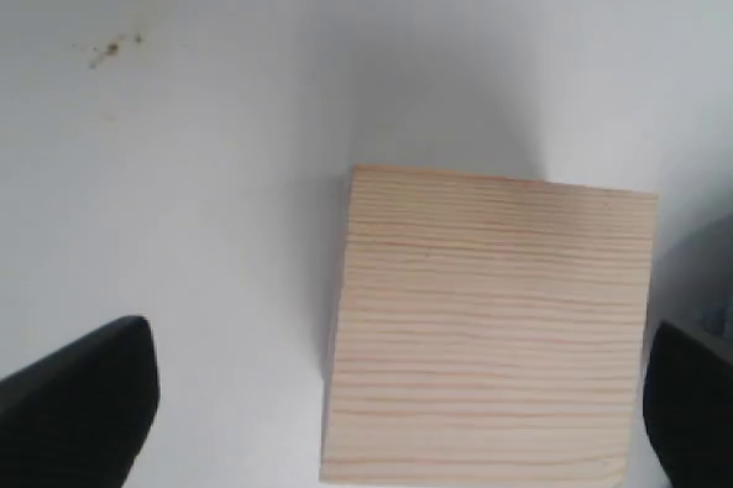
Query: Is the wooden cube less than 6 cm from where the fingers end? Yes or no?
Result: yes
